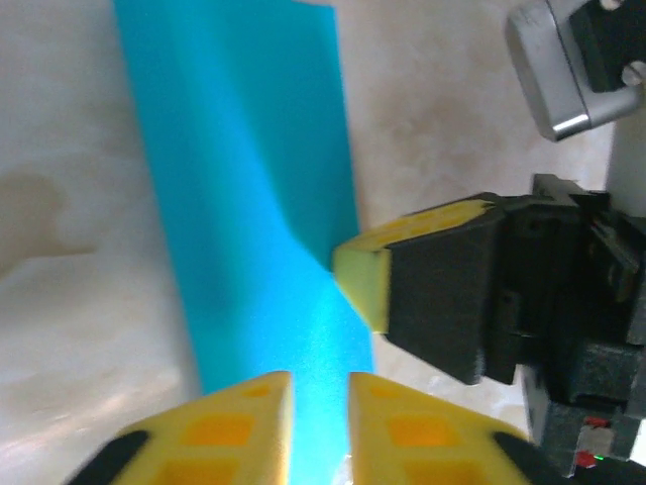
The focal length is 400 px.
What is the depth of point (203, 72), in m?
0.130
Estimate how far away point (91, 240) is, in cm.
11.9
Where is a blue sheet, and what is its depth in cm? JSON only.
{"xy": [236, 78], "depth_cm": 13.6}
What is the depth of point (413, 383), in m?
0.214
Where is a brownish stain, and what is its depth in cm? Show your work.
Position in the image: (32, 202)
Opposite edges: (23, 173), (46, 256)
Apparent size = sqrt((46 - 23)**2 + (256 - 173)**2) = 86 px
Real size ~ 2.3 cm
Depth = focal length * real size / apparent size = 400 * 2.3 / 86 = 10.7 cm
